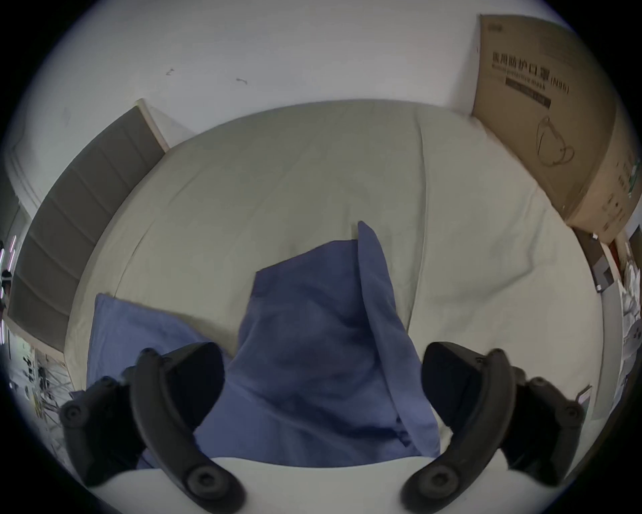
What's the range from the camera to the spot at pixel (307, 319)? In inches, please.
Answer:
Approx. 6.2 inches
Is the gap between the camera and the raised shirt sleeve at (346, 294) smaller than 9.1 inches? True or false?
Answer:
True
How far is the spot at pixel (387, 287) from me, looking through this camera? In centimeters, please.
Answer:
Approx. 16.2 centimeters
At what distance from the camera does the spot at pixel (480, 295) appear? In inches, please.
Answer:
Approx. 5.7 inches
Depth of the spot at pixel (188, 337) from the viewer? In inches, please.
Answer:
Approx. 6.6 inches
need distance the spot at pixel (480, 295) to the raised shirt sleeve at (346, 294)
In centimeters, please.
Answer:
Approx. 14.2 centimeters
